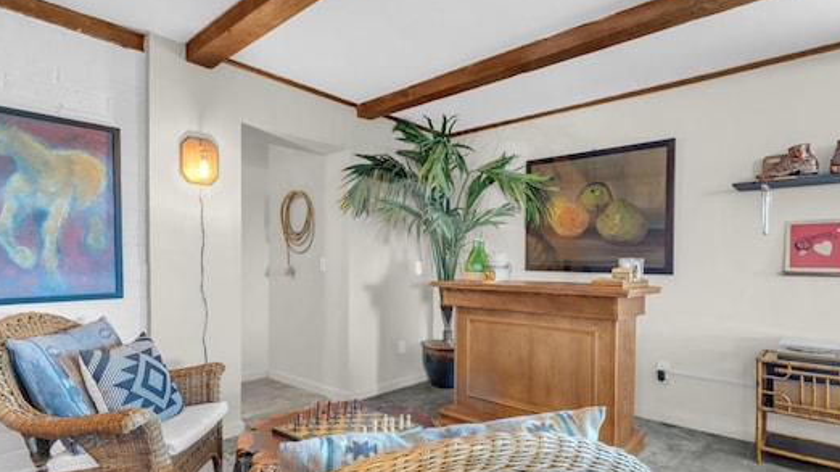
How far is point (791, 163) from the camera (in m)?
2.766
